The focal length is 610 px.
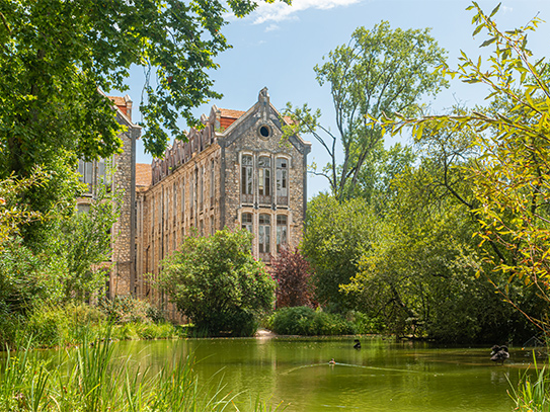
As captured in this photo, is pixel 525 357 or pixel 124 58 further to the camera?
pixel 525 357

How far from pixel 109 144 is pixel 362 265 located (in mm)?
13559

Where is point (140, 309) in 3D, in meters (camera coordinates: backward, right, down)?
(-28.21, -6.25, 4.79)

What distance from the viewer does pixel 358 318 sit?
32.5 m

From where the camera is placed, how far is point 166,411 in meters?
5.34

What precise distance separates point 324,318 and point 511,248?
82.4 feet

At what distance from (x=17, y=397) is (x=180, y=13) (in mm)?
7338

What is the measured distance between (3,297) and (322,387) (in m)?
9.19

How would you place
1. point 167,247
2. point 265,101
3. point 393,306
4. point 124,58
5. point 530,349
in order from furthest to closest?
point 167,247 > point 265,101 > point 393,306 > point 530,349 > point 124,58

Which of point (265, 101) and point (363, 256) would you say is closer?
point (363, 256)

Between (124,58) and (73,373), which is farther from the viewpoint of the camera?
(124,58)

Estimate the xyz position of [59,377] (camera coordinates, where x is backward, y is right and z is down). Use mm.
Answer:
(-5510, -1959, 1554)

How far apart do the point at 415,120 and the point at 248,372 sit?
1049cm

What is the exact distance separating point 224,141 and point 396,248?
17.2m

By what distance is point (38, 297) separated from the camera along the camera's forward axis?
17.1 meters

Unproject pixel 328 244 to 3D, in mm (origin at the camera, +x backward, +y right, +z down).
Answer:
(-31616, 2772, 1990)

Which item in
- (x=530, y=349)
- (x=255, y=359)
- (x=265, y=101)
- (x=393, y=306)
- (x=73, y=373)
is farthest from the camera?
(x=265, y=101)

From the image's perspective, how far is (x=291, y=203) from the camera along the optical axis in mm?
37992

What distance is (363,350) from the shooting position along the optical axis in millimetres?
20335

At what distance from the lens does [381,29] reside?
38.1 m

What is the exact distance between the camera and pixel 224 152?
1443 inches

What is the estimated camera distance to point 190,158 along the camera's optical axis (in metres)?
41.9

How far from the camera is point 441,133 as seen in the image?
68.5 ft
